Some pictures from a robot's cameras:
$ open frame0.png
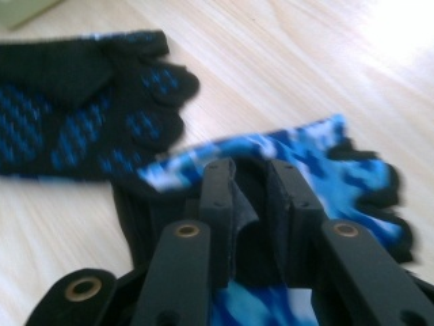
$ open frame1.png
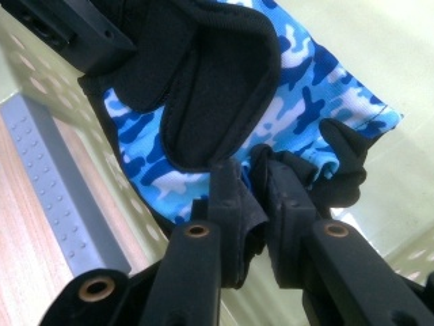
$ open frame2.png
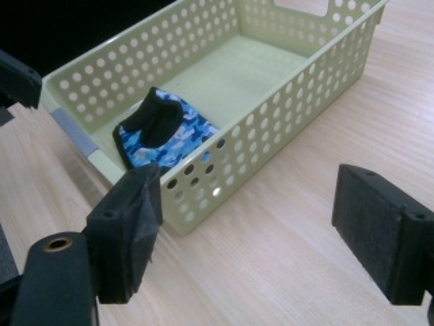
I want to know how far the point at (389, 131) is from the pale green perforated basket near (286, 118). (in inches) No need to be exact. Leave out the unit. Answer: 4
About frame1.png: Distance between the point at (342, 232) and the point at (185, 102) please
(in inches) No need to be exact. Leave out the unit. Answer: 2
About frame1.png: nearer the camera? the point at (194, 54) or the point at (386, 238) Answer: point at (194, 54)
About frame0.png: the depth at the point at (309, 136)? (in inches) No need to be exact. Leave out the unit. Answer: 5
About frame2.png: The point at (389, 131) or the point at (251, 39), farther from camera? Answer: point at (251, 39)
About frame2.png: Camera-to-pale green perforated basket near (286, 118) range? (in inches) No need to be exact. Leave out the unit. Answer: 10
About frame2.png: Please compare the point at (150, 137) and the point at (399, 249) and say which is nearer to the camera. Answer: point at (399, 249)
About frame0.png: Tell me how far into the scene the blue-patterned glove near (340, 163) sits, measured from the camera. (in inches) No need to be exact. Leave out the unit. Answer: 5
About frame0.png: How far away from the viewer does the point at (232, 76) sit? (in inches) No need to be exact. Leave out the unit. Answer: 6
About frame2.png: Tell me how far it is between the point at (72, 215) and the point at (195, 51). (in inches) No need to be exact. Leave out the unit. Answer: 10
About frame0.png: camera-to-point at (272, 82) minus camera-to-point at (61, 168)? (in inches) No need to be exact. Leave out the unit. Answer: 1
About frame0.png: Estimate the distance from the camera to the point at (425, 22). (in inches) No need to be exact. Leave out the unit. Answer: 7
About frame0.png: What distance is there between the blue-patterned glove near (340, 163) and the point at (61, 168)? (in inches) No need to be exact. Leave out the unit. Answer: 5
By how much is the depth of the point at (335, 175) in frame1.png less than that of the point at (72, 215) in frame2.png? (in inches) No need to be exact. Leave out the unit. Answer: 8
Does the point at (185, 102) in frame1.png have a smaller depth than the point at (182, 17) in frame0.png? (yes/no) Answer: Yes.
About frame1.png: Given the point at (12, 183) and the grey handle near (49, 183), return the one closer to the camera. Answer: grey handle near (49, 183)
